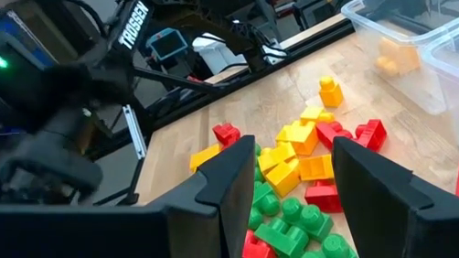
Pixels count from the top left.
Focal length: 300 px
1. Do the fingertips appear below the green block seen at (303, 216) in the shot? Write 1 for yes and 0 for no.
0
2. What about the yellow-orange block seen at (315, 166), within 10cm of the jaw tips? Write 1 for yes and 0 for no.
0
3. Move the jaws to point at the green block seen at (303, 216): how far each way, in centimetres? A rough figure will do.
Right: 3cm, then down: 22cm
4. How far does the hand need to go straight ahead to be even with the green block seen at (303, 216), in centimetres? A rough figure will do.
Approx. 20cm
